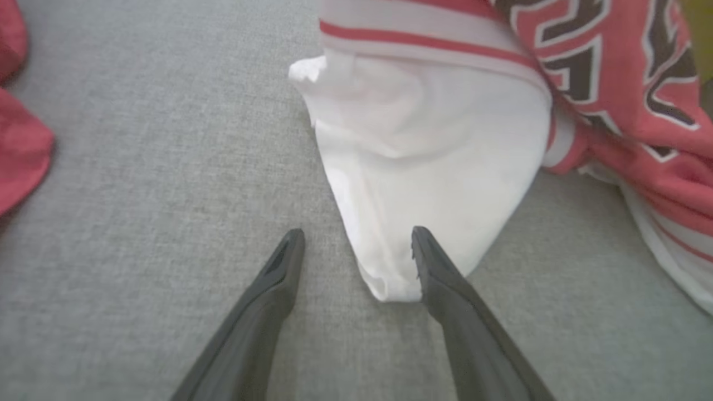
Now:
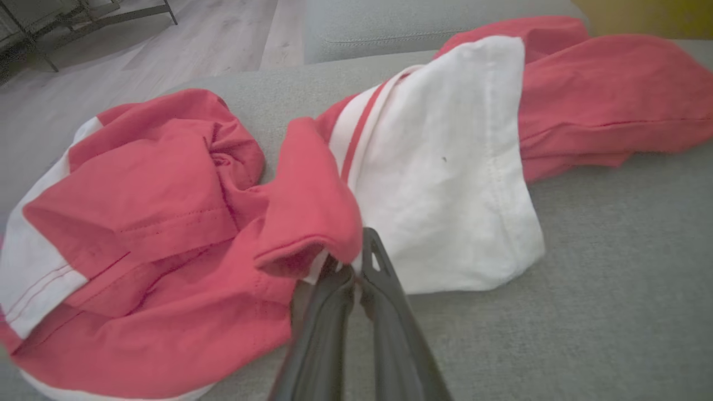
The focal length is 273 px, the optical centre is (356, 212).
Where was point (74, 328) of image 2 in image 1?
out of view
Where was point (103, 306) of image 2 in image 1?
out of view
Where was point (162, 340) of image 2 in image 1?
out of view
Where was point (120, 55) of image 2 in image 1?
out of view
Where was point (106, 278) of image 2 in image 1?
out of view
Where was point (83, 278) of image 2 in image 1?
out of view
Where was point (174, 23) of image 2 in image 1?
out of view
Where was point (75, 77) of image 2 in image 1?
out of view
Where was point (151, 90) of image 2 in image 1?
out of view
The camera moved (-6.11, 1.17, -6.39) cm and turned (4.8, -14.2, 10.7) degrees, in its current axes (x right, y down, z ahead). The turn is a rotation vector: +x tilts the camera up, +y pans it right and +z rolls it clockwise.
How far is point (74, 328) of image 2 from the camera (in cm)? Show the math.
Match in image 1: out of view, so can't triangulate
Estimated depth ≈ 13.5 cm
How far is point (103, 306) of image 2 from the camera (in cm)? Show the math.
Match in image 1: out of view, so can't triangulate
Estimated depth ≈ 13.3 cm
